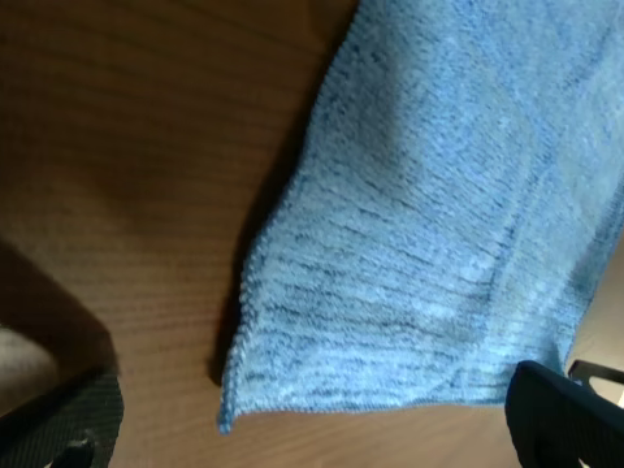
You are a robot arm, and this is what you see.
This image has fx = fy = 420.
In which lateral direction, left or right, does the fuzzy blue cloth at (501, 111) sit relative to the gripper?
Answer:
Right, I think.
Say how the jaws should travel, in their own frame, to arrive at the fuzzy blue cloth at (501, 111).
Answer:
It's 8.1 cm right, 4.2 cm up and 10.7 cm forward in the gripper's frame.
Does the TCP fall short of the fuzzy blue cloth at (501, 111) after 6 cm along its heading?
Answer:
yes
